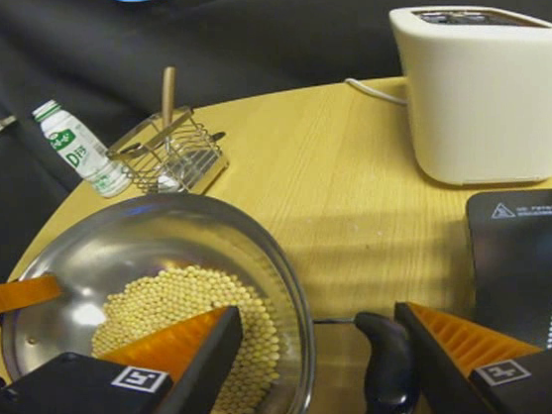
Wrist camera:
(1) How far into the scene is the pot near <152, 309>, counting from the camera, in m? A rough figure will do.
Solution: around 0.20 m
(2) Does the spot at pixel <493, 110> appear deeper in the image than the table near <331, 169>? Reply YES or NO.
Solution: NO
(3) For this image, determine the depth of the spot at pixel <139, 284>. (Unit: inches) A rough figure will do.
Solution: around 9 in
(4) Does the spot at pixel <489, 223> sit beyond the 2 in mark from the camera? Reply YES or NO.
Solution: YES
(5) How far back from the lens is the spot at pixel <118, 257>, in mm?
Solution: around 230 mm
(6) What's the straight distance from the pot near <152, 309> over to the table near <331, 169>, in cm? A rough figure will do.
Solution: around 22 cm
